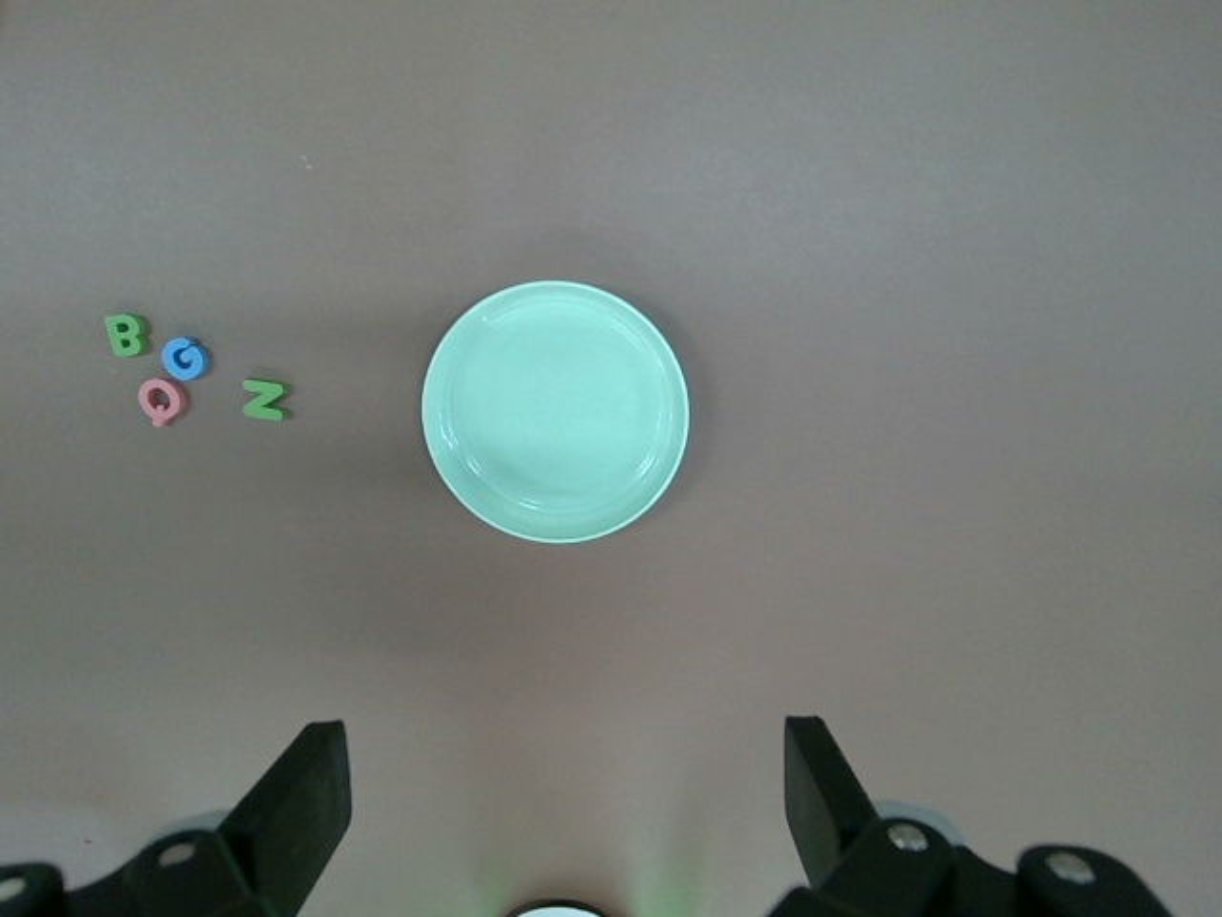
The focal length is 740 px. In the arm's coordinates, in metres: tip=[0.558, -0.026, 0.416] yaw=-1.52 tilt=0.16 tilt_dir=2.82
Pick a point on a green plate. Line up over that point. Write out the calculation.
Green plate: at (554, 383)
Where the gripper would land: (626, 399)
Gap right in the picture ≈ -0.055 m
Gap up in the picture ≈ 0.013 m
Picture right, in the arm's axes = (cos(yaw), sin(yaw)) = (cos(-1.52), sin(-1.52)) = (0.051, -0.999)
Picture up, in the arm's axes = (-sin(yaw), cos(yaw)) = (0.999, 0.051)
Move = gap right × picture right + gap up × picture up = -0.055 × (0.051, -0.999) + 0.013 × (0.999, 0.051) = (0.010, 0.056) m
Target = tip + move = (0.558, -0.026) + (0.010, 0.056) = (0.568, 0.030) m
Length of the move = √(0.010² + 0.056²) = 0.057 m
Already lined up (within 0.02 m)? 0.057 ≥ 0.02, so no
